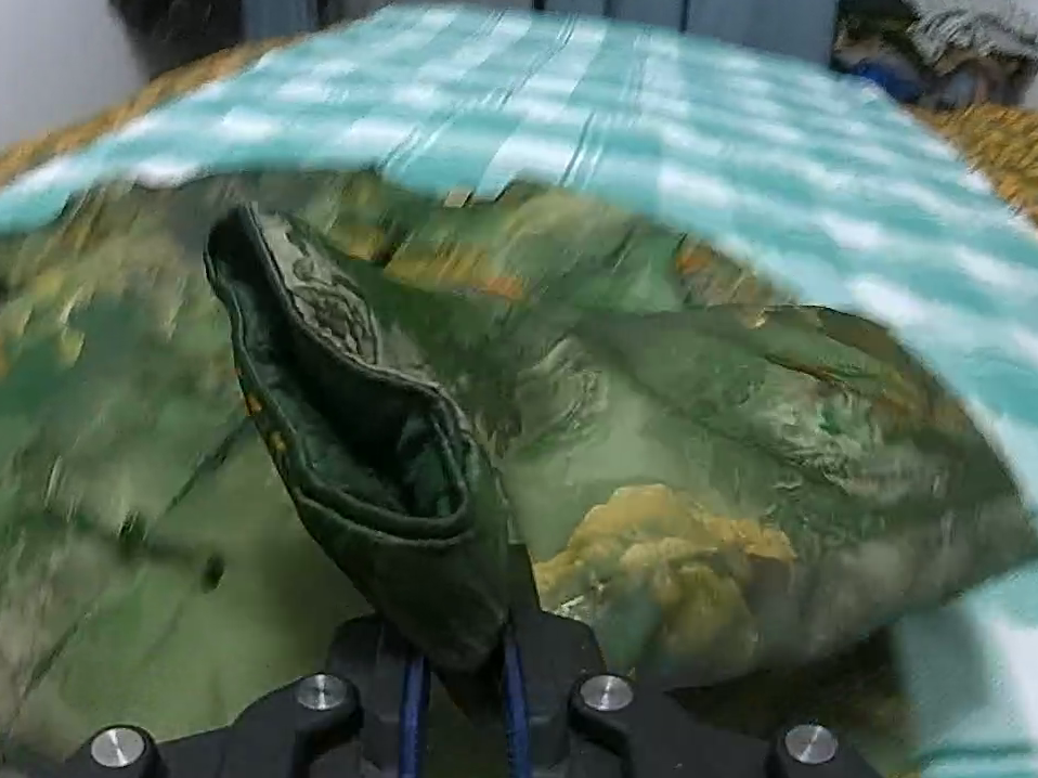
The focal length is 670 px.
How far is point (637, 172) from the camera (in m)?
0.647
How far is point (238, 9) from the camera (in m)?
2.179
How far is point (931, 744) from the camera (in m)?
0.169
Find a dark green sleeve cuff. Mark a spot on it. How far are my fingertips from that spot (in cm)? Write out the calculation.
Where the fingertips would meet: pixel (467, 563), depth ~ 12.9 cm
Dark green sleeve cuff: pixel (363, 396), depth ~ 9.2 cm
Forward = object depth - fingertip depth = 9.2 - 12.9 = -3.7 cm
Right of the fingertips ~ -1.5 cm
Down from the fingertips ~ -3.4 cm
Straight-line distance = sqrt(forward**2 + right**2 + down**2) = sqrt((-3.7)**2 + (-1.5)**2 + (-3.4)**2) = 5.2 cm
